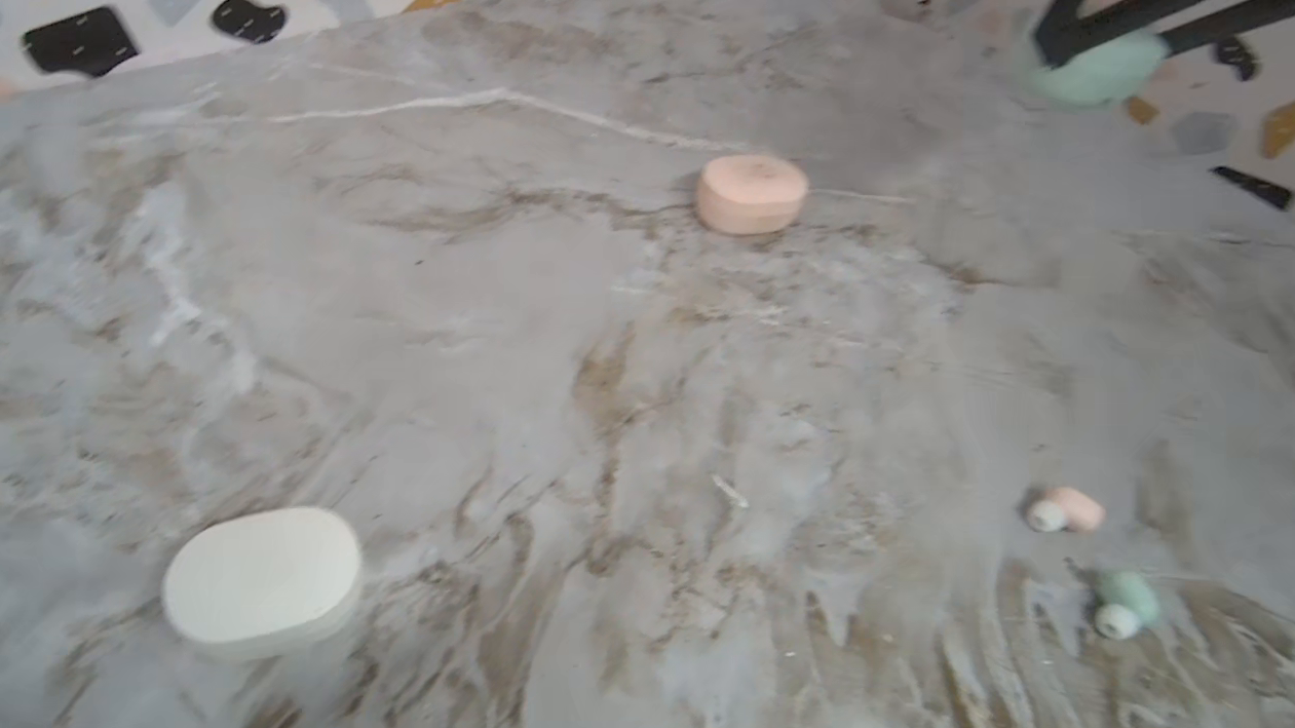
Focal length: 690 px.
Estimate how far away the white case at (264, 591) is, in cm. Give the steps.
Real size ≈ 4.4 cm
Edge pixels: (247, 514), (278, 654)
Size in pixels = sqrt((278 - 247)^2 + (654 - 514)^2) = 143 px
Distance from the camera = focal length * real size / size in pixels = 690 * 4.4 / 143 = 21.2 cm
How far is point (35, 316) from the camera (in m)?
0.297
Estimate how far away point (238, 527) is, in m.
0.228
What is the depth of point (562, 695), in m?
0.233
